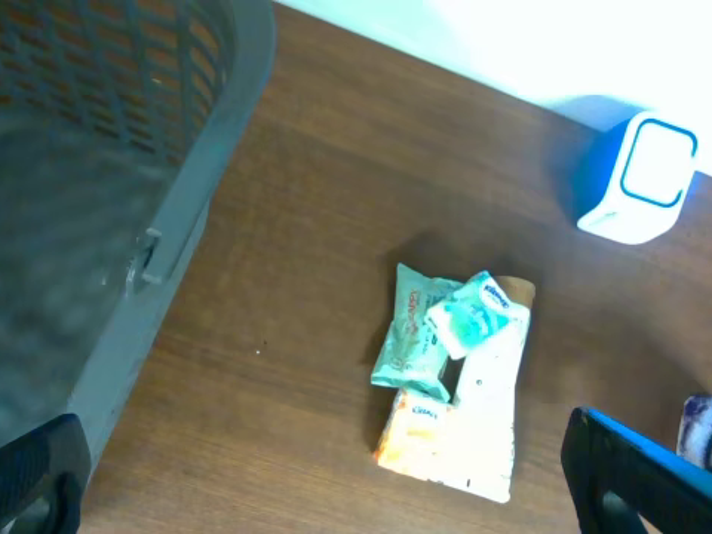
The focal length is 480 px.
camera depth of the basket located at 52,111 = 44.2 centimetres.
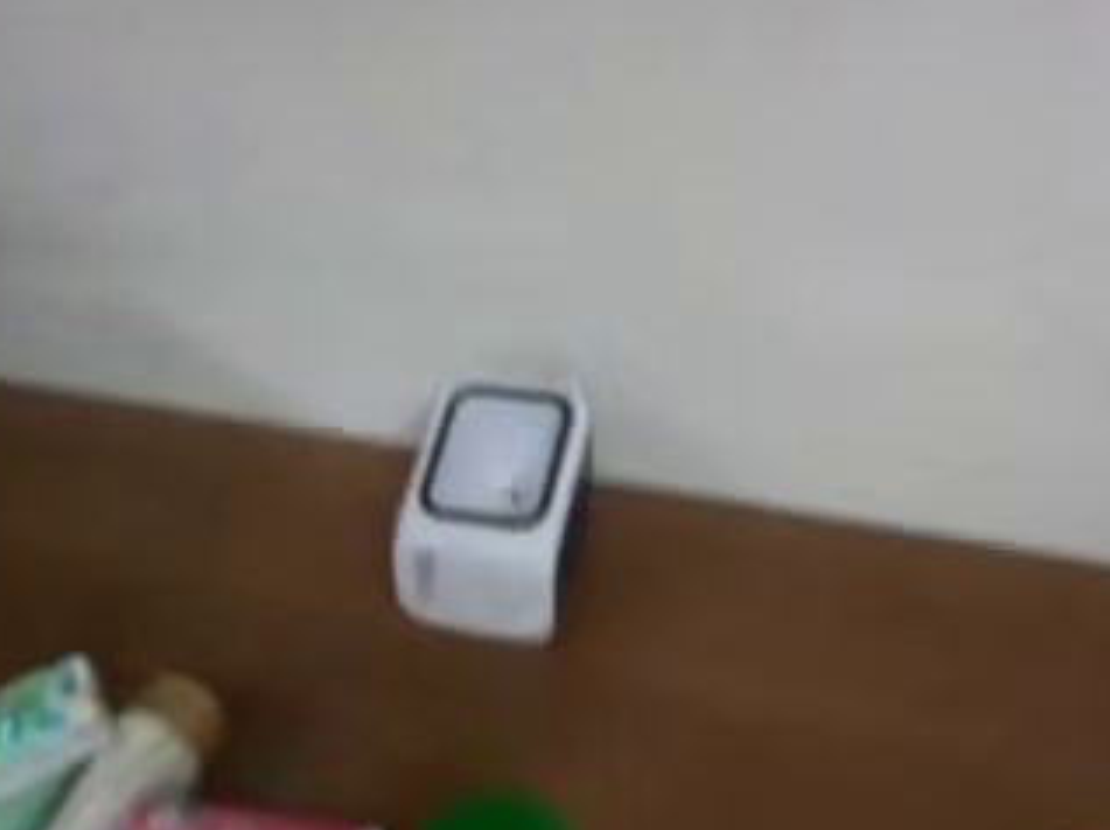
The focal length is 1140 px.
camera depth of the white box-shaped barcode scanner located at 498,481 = 60.8 centimetres.
